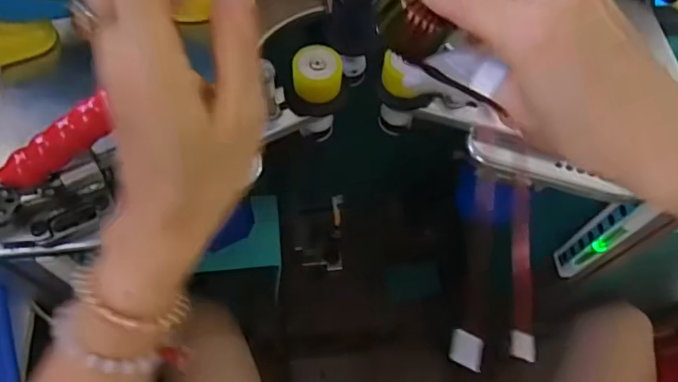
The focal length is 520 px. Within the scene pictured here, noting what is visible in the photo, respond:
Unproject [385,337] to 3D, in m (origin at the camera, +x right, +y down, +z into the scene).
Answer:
(0.090, 0.283, 1.005)

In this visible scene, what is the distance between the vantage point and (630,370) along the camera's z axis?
57.3 centimetres

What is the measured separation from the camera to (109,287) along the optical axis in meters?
0.245

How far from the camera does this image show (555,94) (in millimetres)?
226

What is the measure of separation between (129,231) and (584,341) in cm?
54.6

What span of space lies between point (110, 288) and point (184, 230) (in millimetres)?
47

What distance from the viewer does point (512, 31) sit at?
22.5 centimetres

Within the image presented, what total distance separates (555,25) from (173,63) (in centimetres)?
15.7

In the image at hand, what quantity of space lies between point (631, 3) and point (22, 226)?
1.736 feet

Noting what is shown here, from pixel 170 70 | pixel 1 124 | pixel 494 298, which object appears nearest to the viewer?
pixel 170 70

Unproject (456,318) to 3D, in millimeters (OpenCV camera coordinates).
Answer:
(221, 239, 980)

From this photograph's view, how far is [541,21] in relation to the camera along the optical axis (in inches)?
8.55

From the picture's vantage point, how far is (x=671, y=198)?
0.741ft

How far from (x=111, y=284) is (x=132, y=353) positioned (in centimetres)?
3.4

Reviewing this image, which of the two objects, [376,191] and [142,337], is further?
[376,191]

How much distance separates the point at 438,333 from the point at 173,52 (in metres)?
0.877

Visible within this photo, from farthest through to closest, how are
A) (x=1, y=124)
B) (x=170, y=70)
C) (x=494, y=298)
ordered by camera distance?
1. (x=494, y=298)
2. (x=1, y=124)
3. (x=170, y=70)

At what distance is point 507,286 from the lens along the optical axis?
951 mm

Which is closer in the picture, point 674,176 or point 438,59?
point 674,176

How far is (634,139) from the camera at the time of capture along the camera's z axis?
21.7cm

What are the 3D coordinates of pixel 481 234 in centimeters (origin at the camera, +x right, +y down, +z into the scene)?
(26.2, 8.0, 95.8)

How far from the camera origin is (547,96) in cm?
22.9

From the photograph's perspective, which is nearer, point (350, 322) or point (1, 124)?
point (1, 124)
